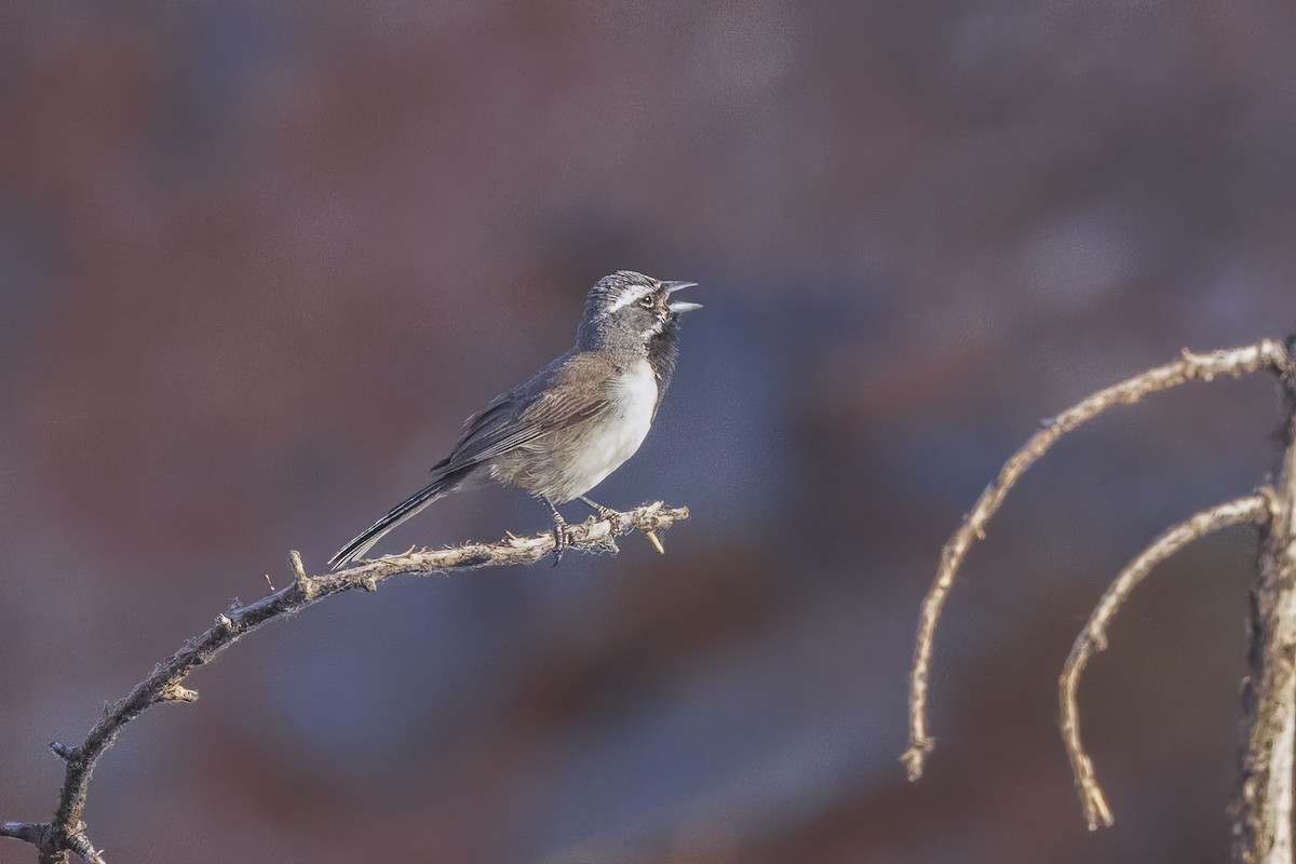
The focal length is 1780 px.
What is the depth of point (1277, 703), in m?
0.263
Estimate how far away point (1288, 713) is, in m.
0.263
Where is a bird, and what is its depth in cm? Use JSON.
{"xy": [565, 410], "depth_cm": 46.6}
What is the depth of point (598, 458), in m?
0.463
